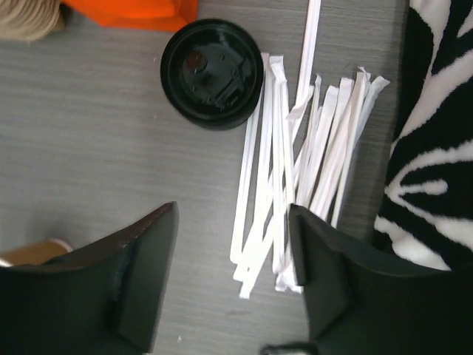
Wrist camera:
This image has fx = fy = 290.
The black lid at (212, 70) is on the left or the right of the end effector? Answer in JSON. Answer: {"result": "left"}
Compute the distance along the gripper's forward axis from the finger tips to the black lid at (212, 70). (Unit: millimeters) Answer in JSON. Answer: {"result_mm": 168}
